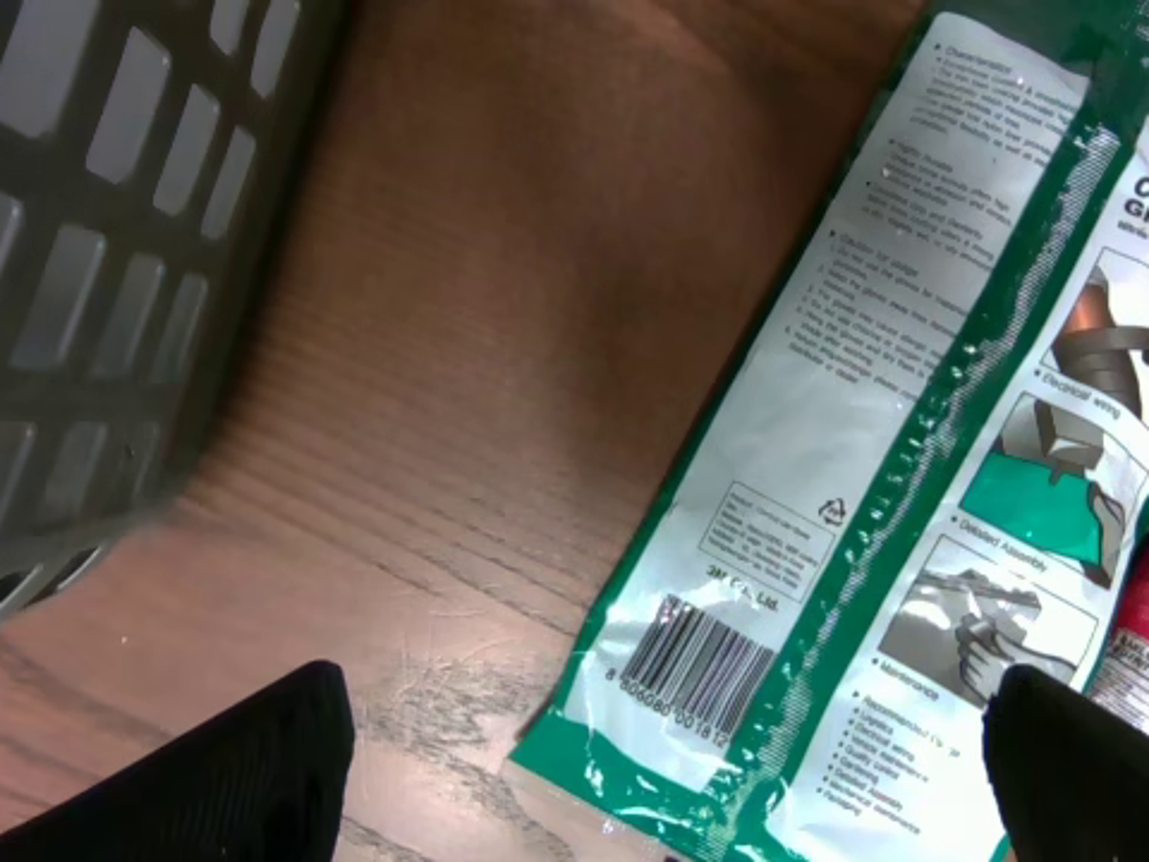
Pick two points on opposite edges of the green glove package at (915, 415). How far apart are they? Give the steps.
Actual span ~ 12.6 cm
Edges: (755, 331), (1140, 534)
Apparent span = sqrt((1140 - 755)**2 + (534 - 331)**2) = 435 px
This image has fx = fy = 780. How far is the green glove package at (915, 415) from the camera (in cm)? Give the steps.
Distance = focal length * actual span / apparent span = 780 * 12.6 / 435 = 22.6 cm
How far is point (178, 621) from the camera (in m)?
0.23
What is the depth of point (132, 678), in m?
0.23
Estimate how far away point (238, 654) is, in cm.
23.0
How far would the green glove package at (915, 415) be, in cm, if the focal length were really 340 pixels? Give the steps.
Distance = focal length * actual span / apparent span = 340 * 12.6 / 435 = 9.8 cm
